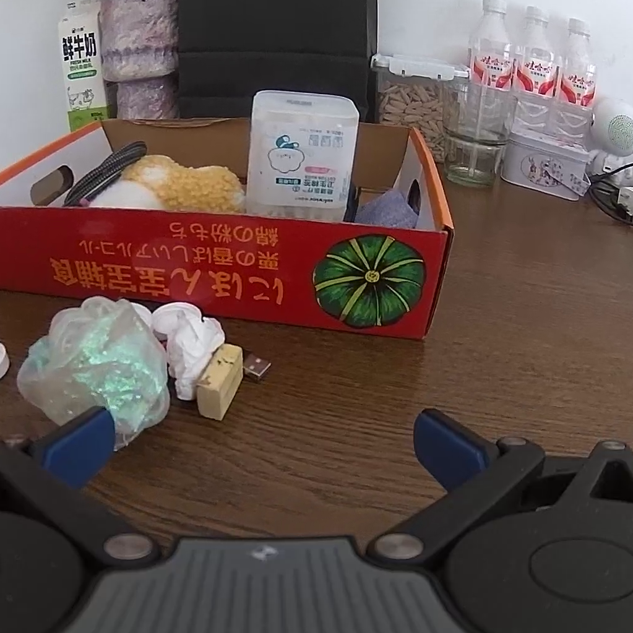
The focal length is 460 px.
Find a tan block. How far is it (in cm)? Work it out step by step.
Pixel: (220, 388)
Edge pixels: (202, 416), (237, 346)
Size in the image = √((237 - 202)² + (416 - 346)²) = 78 px
Physical size ≈ 3.7 cm
Distance = focal length · physical size / size in the image = 460 · 3.7 / 78 = 21.8 cm
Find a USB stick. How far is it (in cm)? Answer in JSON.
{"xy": [257, 368], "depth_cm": 23.6}
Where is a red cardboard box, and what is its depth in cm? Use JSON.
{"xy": [203, 265], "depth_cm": 25.4}
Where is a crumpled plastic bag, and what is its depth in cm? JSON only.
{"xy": [98, 364], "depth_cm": 17.2}
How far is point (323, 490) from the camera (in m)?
0.180
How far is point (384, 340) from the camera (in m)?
0.259
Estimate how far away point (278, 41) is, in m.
0.504
